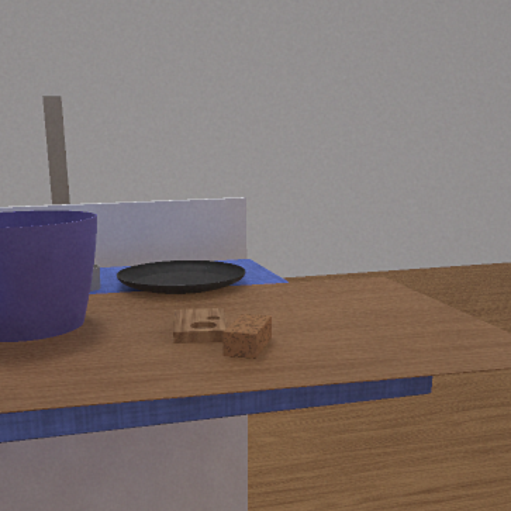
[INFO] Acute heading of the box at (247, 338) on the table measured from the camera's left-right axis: 76 deg
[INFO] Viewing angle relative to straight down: 80 deg
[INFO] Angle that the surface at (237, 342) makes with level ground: 90 deg
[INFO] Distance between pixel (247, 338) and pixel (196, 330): 0.079 meters
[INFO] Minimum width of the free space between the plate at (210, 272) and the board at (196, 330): 0.107 meters
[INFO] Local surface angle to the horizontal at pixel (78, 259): 80 deg
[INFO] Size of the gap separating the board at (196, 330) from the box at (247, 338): 0.008 meters
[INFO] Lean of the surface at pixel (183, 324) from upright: 89 deg
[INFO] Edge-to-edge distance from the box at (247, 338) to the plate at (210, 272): 0.193 meters
